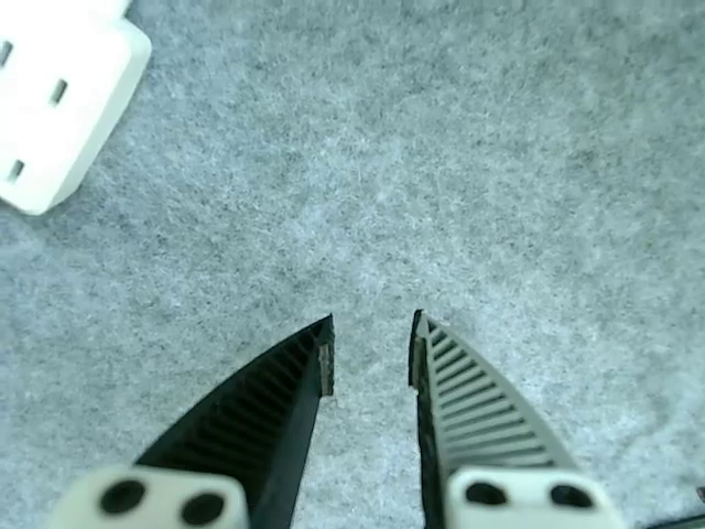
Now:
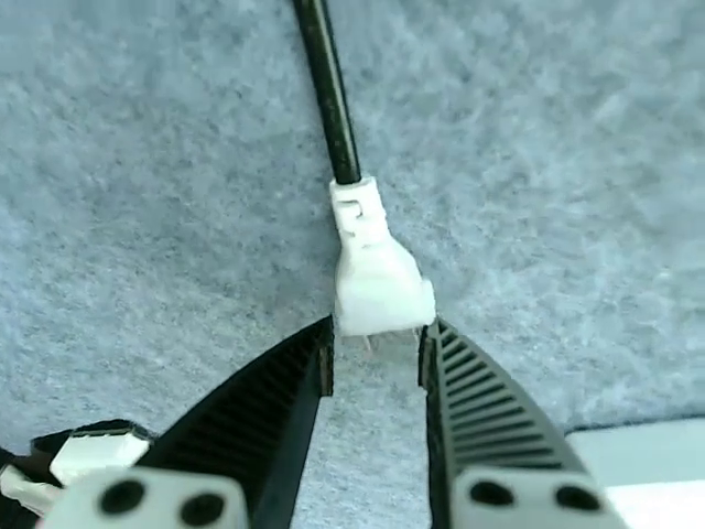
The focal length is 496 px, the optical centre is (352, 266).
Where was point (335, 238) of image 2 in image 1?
hidden
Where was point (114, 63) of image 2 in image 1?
[75, 323]
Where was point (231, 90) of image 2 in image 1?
[157, 344]
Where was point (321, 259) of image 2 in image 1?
hidden
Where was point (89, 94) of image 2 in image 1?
[48, 339]
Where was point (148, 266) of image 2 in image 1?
[53, 460]
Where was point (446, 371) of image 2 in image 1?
on the gripper
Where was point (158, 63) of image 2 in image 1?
[108, 326]
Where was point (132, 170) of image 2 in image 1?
[64, 388]
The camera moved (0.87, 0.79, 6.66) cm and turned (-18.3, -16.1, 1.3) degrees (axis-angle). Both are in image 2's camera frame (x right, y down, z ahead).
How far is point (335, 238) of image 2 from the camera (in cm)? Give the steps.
Same point in image 1: hidden, so can't triangulate
Estimated depth ≈ 11.7 cm
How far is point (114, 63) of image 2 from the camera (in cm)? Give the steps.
Same point in image 1: (75, 323)
Lens distortion: small
Without the rotation = (75, 323) rotated by (18.3, 16.1, -1.3) degrees = (235, 169)
Parallax in x = 235 − 114 = 121 px
Pixels from centre = 235 − 352 = -117 px
Depth = (focal length × move right − pixels from centre × move ahead) / parallax = (496 × 0.87 − (-117) × 6.66) / 121 = (431.52 − (-779.22)) / 121 = 1210.74 / 121 = 10.0 cm
